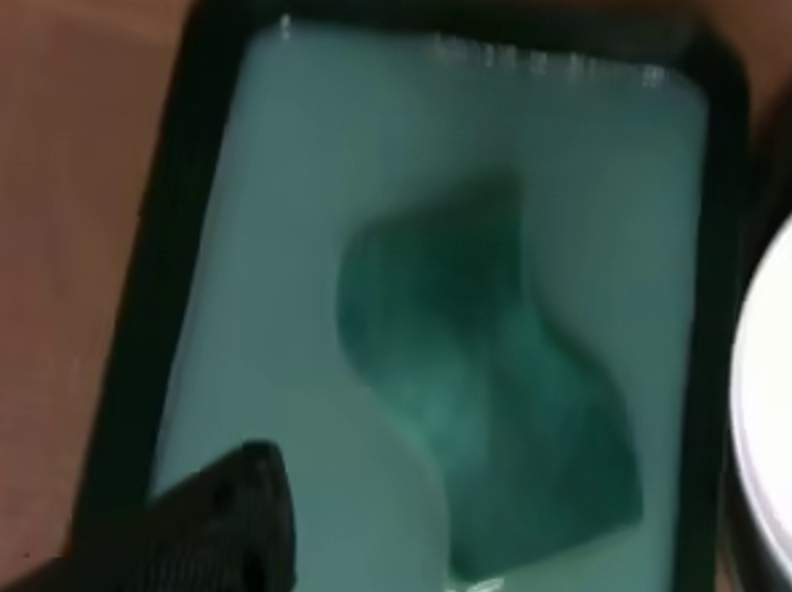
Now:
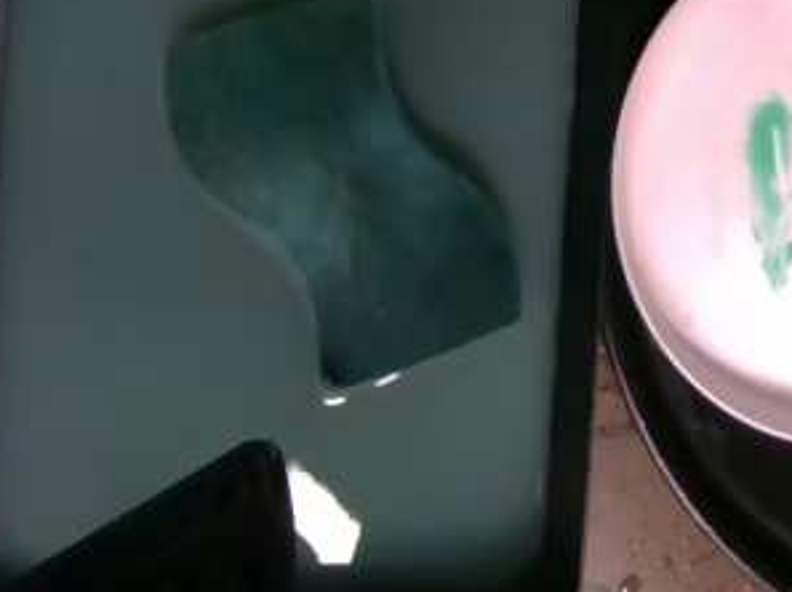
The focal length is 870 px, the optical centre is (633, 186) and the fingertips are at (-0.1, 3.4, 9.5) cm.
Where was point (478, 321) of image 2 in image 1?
[601, 519]
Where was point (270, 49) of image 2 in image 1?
[432, 254]
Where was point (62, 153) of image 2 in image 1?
[241, 345]
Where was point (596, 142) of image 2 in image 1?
[714, 349]
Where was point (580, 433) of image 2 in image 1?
out of view
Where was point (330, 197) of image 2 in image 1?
[472, 393]
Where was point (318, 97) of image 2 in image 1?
[469, 299]
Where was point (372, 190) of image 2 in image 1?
[510, 388]
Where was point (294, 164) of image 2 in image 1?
[443, 361]
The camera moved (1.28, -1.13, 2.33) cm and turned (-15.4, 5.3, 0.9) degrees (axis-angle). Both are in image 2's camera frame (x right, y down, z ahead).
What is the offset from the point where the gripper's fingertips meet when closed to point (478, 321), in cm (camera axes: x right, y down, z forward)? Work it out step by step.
Same point in image 1: (601, 519)
Lens distortion: small
Corrected for the turn = (601, 519) rotated by (15.4, -5.3, -0.9) degrees = (527, 273)
Disparity in x = 527 - 478 = 49 px
Pixels from centre = 527 - 633 = -106 px
Depth = (focal length * move right - pixels from centre * move ahead) / disparity = (870 * 1.28 - (-106) * 2.33) / 49 = (1113.6 - (-246.98)) / 49 = 1360.58 / 49 = 27.8 cm
Right of the camera = (x - centre x) * depth / focal length = (478 - 633) * 27.8 / 870 = -5.0 cm
Down from the camera = (y - centre y) * depth / focal length = (321 - 186) * 27.8 / 870 = 4.3 cm
Offset = (right, down, depth) - fingertips = (-5.0, 4.3, 27.8) - (-0.1, 3.4, 9.5) = (-4.9, 0.9, 18.3) cm
Between the fingers? no
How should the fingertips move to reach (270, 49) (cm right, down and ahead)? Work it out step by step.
Same point in image 1: (432, 254)
Lens distortion: small
Corrected for the turn = (432, 254) rotated by (15.4, -5.3, -0.9) degrees = (340, 20)
Disparity in x = 340 - 270 = 70 px
Pixels from centre = 340 - 633 = -293 px
Depth = (focal length * move right - pixels from centre * move ahead) / disparity = (870 * 1.28 - (-293) * 2.33) / 70 = (1113.6 - (-682.69)) / 70 = 1796.29 / 70 = 25.7 cm
Right of the camera = (x - centre x) * depth / focal length = (270 - 633) * 25.7 / 870 = -10.7 cm
Down from the camera = (y - centre y) * depth / focal length = (49 - 186) * 25.7 / 870 = -4.0 cm
Offset = (right, down, depth) - fingertips = (-10.7, -4.0, 25.7) - (-0.1, 3.4, 9.5) = (-10.6, -7.4, 16.2) cm
Between the fingers? no
